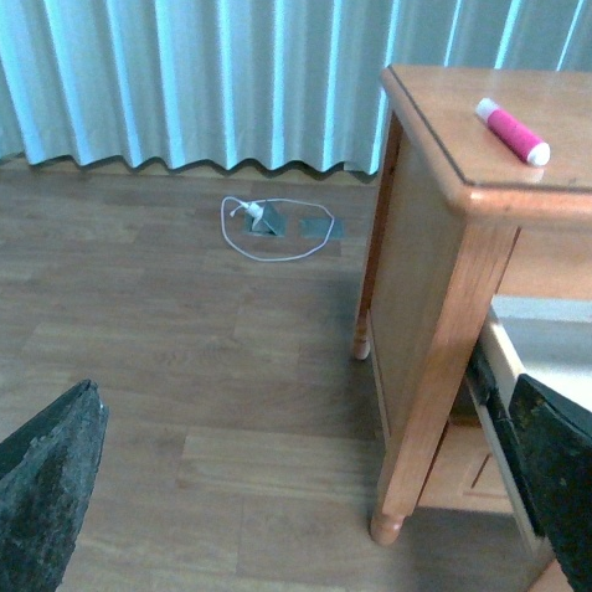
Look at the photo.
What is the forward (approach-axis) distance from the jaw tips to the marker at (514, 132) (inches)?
12.8 inches.
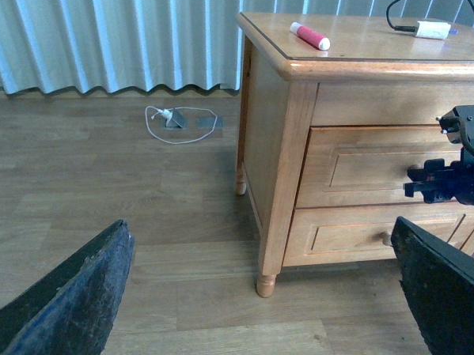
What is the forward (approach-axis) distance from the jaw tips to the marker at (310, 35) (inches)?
15.9 inches.
